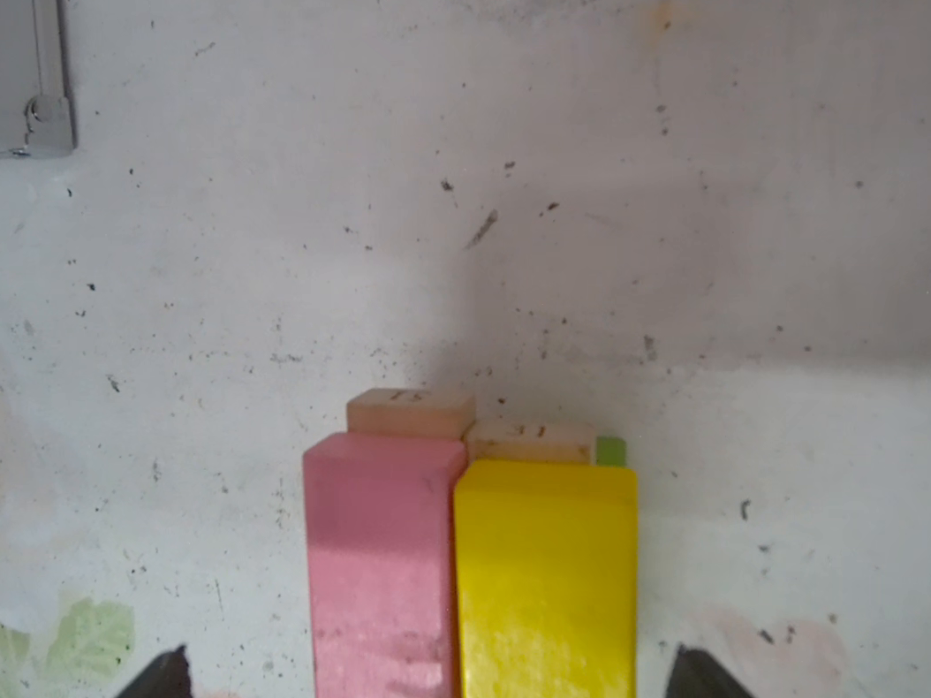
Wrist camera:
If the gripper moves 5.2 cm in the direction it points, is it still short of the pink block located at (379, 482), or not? No.
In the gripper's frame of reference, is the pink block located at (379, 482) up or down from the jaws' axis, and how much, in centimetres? 2.0 cm up.
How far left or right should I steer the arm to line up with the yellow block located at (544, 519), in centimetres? 2.0 cm to the right.
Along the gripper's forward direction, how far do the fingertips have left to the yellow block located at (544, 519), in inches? 0.5 in.
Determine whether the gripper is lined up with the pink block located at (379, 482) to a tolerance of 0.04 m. Yes.
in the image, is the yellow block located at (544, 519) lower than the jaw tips No.
